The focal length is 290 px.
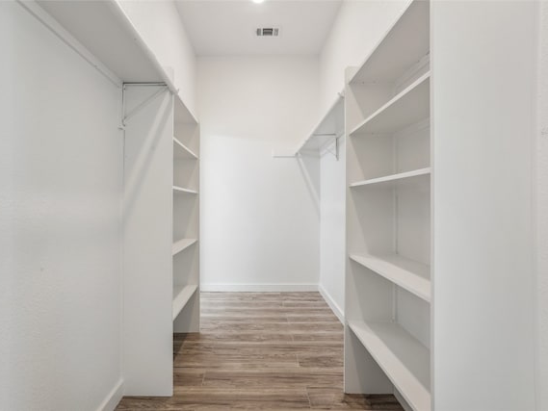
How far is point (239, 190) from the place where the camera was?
3637 millimetres

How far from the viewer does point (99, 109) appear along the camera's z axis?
1387 mm

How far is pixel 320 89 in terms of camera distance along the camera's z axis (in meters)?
3.65

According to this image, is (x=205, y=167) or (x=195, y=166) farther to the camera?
(x=205, y=167)

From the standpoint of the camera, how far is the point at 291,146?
12.1ft

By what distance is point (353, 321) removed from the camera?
66.1 inches

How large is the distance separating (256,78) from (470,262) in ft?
11.2

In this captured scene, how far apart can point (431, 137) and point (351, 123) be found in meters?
0.82

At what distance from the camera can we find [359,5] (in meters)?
2.27

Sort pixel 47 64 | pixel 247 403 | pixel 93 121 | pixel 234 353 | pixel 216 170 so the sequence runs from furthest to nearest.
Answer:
1. pixel 216 170
2. pixel 234 353
3. pixel 247 403
4. pixel 93 121
5. pixel 47 64

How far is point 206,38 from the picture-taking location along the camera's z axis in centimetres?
325

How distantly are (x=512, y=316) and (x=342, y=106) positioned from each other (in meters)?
1.56

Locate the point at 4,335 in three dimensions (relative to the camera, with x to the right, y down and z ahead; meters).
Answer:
(-0.81, 0.39, 0.84)

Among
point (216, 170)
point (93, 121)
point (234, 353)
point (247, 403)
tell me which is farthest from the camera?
point (216, 170)

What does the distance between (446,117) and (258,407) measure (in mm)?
1624

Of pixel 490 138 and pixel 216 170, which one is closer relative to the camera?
pixel 490 138

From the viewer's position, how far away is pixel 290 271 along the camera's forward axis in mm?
3672

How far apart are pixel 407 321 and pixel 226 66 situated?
341 cm

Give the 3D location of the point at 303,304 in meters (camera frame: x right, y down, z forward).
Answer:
(0.32, 1.08, 3.19)

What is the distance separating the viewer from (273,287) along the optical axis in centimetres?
364

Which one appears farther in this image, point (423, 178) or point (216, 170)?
point (216, 170)

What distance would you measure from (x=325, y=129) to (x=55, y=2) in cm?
211

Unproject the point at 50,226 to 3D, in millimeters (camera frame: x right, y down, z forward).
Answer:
(-825, 78, 1046)
